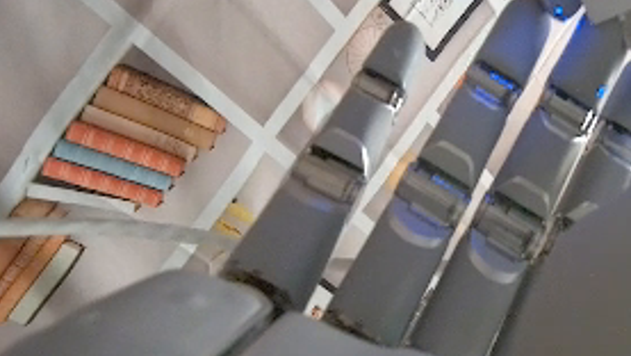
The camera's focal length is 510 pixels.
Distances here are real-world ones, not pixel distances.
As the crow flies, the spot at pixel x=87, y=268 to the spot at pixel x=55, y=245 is 3.6 cm.
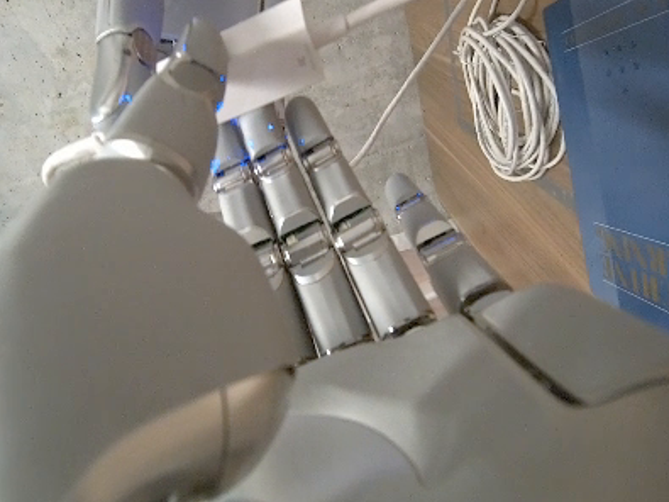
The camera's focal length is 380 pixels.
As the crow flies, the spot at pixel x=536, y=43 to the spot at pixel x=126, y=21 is 37.2 cm.
